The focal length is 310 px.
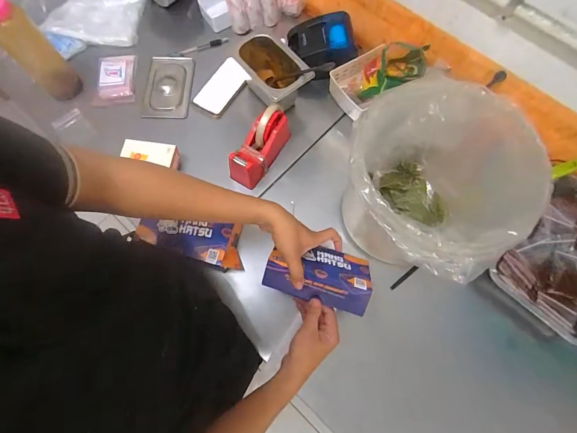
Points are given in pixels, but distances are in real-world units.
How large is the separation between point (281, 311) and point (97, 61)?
0.767 meters

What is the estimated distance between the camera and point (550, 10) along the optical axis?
489mm

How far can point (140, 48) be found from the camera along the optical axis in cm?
81.4

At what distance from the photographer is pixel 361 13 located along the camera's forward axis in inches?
29.12

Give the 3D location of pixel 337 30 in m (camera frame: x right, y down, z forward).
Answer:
(0.111, -0.426, 0.717)

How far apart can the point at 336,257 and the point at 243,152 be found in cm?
28.6

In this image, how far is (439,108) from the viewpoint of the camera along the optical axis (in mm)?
506

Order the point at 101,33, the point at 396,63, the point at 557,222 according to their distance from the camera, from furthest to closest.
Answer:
the point at 101,33 → the point at 396,63 → the point at 557,222

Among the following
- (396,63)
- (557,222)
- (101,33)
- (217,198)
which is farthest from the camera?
(101,33)

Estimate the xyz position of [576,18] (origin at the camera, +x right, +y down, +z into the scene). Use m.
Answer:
(0.430, -0.296, 0.476)

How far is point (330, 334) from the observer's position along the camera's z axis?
0.516 metres

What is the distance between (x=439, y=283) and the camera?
98.5cm

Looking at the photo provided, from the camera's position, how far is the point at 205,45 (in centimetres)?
80.1

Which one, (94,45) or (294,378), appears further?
(94,45)

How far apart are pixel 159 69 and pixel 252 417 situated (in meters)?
0.784

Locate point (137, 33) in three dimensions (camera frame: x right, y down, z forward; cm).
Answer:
(-39.2, -47.2, 79.5)

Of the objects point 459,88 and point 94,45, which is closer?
point 459,88

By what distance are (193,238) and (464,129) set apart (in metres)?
0.510

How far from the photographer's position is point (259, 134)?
0.639 metres

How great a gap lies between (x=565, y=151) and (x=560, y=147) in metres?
0.011

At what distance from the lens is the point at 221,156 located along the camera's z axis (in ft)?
2.442

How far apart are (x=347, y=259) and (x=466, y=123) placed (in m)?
0.300

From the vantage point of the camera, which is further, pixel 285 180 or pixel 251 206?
pixel 285 180
